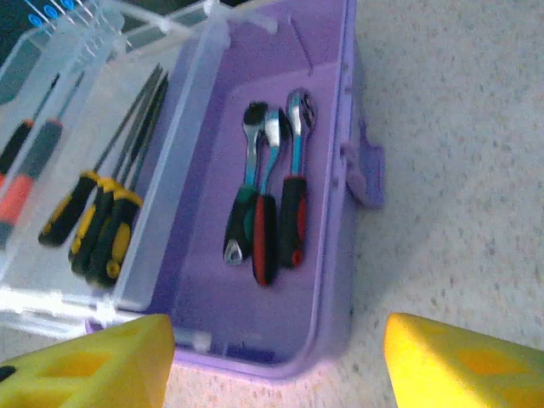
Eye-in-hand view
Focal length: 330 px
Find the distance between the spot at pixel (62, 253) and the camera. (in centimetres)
22.4 centimetres.
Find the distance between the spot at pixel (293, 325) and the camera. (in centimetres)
21.6 centimetres.
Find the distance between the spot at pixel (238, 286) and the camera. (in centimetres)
24.4 centimetres.
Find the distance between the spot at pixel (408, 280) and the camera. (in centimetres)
19.9 centimetres.
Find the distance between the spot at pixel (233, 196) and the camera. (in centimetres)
28.2 centimetres.
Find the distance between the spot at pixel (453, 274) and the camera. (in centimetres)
19.0 centimetres.
